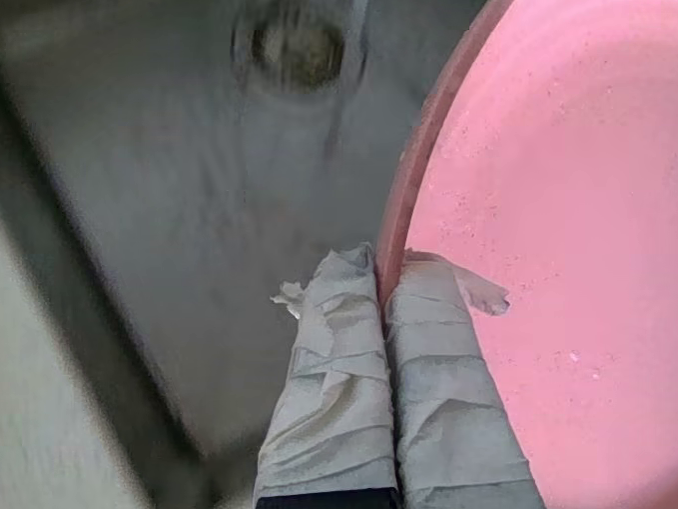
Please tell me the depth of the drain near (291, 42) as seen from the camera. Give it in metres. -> 0.546 m
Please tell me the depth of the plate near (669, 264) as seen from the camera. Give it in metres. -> 0.186 m
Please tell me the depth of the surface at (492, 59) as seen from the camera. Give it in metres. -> 0.145 m
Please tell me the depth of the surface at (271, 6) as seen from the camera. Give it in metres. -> 0.552 m
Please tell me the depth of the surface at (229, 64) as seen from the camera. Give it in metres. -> 0.528 m
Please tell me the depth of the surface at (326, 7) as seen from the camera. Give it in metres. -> 0.565 m
